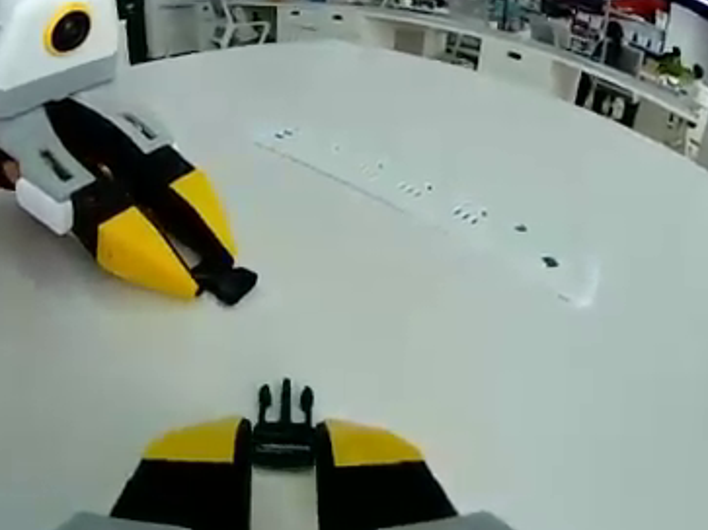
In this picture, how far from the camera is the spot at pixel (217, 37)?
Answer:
112.6in.
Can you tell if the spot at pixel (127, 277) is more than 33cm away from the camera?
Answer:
No.
